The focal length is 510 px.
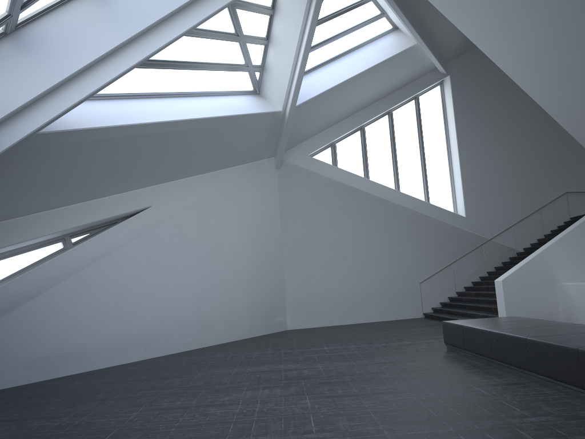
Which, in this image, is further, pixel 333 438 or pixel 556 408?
pixel 556 408

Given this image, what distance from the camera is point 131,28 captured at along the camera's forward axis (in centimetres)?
906

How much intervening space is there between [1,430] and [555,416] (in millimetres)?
6040

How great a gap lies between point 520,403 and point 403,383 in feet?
5.79

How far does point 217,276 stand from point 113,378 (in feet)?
17.7

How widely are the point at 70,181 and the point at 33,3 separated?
3718mm

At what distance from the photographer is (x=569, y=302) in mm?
12272

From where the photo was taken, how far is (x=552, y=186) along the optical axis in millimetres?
21434

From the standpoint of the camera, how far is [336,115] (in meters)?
18.4

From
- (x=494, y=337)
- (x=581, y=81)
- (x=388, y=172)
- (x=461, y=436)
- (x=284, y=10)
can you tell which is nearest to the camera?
(x=461, y=436)

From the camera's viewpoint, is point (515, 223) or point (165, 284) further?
point (515, 223)

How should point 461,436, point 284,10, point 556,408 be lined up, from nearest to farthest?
point 461,436
point 556,408
point 284,10

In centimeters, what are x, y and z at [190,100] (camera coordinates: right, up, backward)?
(-267, 311, -1328)

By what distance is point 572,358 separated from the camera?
5.59 meters

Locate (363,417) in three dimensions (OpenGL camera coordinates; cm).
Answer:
(76, -211, -541)

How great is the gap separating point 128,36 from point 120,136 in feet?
7.76

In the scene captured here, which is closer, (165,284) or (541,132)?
(165,284)

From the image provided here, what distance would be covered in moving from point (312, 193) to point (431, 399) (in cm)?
1253

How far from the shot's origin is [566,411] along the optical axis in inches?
202

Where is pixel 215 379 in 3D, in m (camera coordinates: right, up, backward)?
(-1.27, -2.65, -8.40)

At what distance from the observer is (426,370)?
7956 mm

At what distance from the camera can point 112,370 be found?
10.3 metres

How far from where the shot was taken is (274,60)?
15.1 meters
